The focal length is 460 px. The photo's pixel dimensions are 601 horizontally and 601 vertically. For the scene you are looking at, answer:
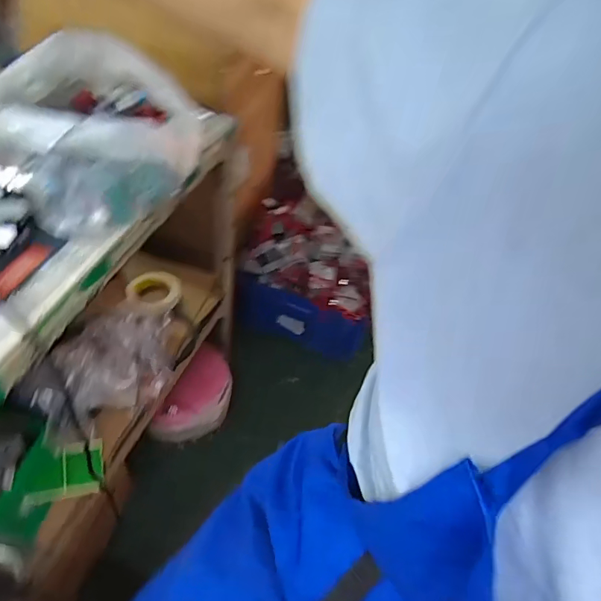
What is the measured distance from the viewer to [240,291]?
1362mm

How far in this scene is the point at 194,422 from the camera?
1058mm

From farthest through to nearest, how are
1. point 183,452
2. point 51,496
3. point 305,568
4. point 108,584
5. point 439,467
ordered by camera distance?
point 183,452 > point 108,584 > point 51,496 > point 305,568 > point 439,467

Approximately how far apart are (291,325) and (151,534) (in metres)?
0.693

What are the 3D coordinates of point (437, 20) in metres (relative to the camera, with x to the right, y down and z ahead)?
(0.064, -0.133, 0.256)

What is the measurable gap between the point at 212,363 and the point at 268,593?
0.639 meters

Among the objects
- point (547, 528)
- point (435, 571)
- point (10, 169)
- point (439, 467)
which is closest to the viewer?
point (547, 528)

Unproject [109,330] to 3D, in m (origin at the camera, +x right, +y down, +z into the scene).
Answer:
(-0.352, 0.058, 0.814)

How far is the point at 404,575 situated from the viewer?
308mm

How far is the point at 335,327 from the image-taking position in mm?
1257

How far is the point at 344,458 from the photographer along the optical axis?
1.365ft

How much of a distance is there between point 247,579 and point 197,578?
54 mm

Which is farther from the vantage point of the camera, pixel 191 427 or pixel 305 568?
pixel 191 427

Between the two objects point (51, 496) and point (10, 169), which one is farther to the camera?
point (51, 496)

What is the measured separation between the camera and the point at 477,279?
21.4 cm

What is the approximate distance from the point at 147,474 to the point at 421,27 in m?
1.017

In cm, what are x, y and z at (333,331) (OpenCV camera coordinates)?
(8.3, 9.2, 126.9)

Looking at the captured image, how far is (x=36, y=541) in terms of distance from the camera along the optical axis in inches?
25.19

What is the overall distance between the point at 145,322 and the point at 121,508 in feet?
1.473

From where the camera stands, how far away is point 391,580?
0.329 m

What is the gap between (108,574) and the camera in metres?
0.890

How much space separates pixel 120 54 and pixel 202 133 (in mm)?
156

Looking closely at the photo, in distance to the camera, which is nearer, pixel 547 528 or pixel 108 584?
pixel 547 528
